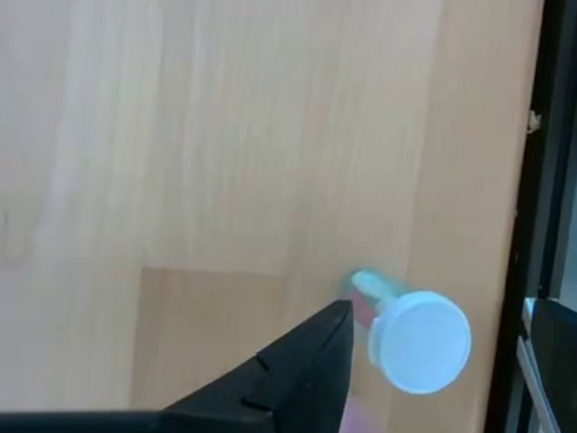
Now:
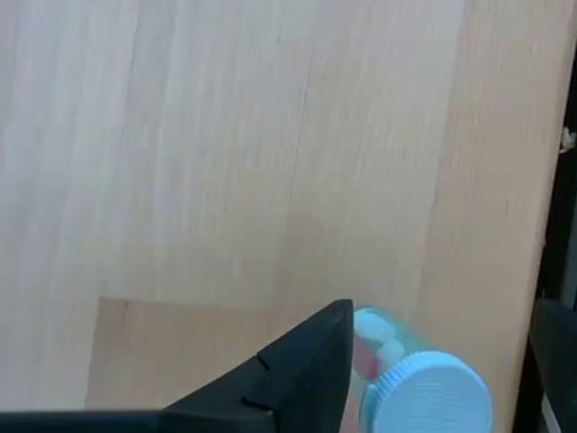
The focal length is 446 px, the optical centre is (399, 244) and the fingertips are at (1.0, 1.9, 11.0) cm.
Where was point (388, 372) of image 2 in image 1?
[386, 311]
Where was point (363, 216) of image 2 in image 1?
[360, 194]
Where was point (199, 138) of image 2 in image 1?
[219, 131]
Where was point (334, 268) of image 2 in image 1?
[337, 238]
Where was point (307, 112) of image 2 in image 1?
[309, 106]
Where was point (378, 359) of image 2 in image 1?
[377, 310]
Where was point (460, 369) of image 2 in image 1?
[443, 304]
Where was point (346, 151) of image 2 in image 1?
[344, 140]
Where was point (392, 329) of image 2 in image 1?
[387, 286]
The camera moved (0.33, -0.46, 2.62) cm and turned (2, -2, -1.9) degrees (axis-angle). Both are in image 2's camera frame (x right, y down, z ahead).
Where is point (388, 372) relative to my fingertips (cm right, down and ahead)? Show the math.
Same point in image 1: (386, 311)
Lens distortion: small
With the camera's turn undone = (386, 311) rotated by (-2, 2, 1.9) degrees = (399, 327)
Shift in y = 327 - 372 = -45 px
Pixels from centre = 327 - 244 = 83 px
Depth = (focal length * move down - pixels from centre * move ahead) / shift = (446 * (-0.46) - 83 * 2.62) / (-45) = (-205.16 - 217.46) / (-45) = -422.62 / (-45) = 9.4 cm
Right of the camera = (x - centre x) * depth / focal length = (388 - 399) * 9.4 / 446 = -0.2 cm
Down from the camera = (y - centre y) * depth / focal length = (372 - 244) * 9.4 / 446 = 2.7 cm
Offset = (right, down, depth) - fingertips = (-0.2, 2.7, 9.4) - (1.0, 1.9, 11.0) = (-1.2, 0.8, -1.6) cm
Between the fingers? yes
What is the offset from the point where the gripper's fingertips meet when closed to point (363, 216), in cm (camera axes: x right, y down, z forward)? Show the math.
Same point in image 1: (360, 194)
Lens distortion: small
With the camera's turn undone = (360, 194) rotated by (-2, 2, 1.9) degrees = (377, 209)
Shift in x = 377 - 363 = 14 px
Pixels from centre = 377 - 399 = -22 px
Depth = (focal length * move right - pixels from centre * move ahead) / shift = (446 * 0.33 - (-22) * 2.62) / 14 = (147.18 - (-57.64)) / 14 = 204.82 / 14 = 14.6 cm
Right of the camera = (x - centre x) * depth / focal length = (363 - 399) * 14.6 / 446 = -1.2 cm
Down from the camera = (y - centre y) * depth / focal length = (216 - 244) * 14.6 / 446 = -0.9 cm
Offset = (right, down, depth) - fingertips = (-1.2, -0.9, 14.6) - (1.0, 1.9, 11.0) = (-2.2, -2.8, 3.6) cm
Between the fingers? no
